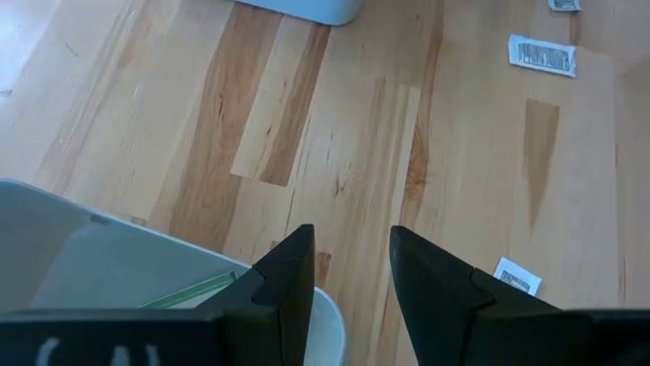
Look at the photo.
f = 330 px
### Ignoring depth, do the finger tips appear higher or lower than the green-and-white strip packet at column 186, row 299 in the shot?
higher

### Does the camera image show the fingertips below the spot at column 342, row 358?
no

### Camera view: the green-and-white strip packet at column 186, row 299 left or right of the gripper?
left

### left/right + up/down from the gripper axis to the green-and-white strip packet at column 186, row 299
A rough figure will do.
left by 4 inches, then down by 4 inches

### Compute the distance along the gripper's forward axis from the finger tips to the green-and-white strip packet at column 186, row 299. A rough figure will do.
approx. 3 inches

